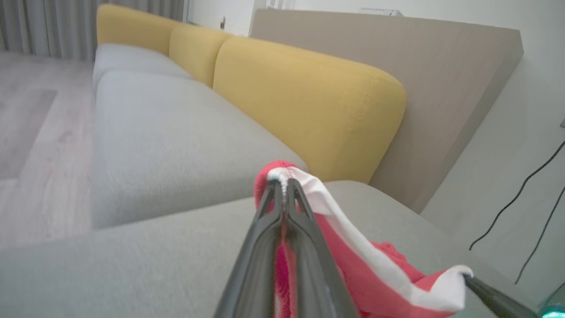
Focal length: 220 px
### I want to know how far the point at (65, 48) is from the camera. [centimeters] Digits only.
229.7

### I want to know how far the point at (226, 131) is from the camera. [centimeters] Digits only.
68.9

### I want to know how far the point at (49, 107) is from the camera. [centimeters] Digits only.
124.0

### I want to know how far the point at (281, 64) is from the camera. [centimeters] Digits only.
89.4

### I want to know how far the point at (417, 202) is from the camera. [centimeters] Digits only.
82.5

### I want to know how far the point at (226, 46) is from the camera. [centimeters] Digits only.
128.0

